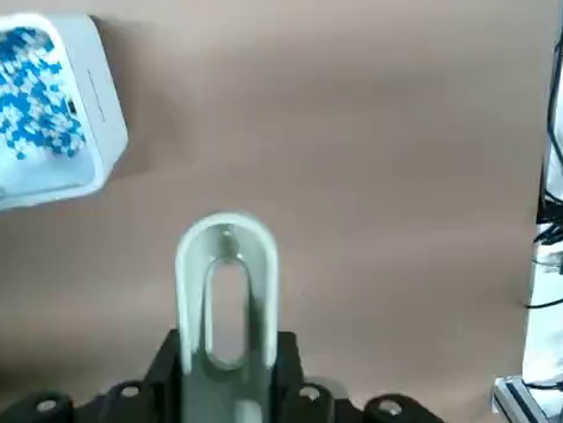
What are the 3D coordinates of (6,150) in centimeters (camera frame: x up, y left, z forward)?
(6.6, 29.9, 48.3)

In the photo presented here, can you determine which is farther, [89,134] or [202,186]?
[202,186]

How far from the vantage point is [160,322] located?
2.013ft

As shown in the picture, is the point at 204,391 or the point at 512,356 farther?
the point at 512,356

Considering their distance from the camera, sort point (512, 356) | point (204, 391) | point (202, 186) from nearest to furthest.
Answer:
1. point (204, 391)
2. point (202, 186)
3. point (512, 356)

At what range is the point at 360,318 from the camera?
635 mm

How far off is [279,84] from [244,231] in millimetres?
384

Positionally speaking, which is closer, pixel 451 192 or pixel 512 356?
pixel 451 192

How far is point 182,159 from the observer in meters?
0.517

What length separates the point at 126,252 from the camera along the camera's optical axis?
1.850 ft

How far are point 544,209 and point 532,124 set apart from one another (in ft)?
0.376

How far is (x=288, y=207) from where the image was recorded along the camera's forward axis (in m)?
0.553

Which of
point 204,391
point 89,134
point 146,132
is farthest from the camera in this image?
point 146,132

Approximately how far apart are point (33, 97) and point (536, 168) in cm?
56.8

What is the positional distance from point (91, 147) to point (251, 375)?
1.006 feet

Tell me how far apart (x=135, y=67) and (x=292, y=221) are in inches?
9.77

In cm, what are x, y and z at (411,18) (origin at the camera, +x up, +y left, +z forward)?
(19.5, -13.1, 46.9)

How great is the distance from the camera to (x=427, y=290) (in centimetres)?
62.2

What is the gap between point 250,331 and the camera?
0.136 meters

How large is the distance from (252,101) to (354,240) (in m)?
0.213

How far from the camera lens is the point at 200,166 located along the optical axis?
1.712 ft

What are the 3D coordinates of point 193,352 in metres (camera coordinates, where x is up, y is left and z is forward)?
(-0.041, 0.026, 0.133)

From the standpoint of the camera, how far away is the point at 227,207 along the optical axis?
54.7cm
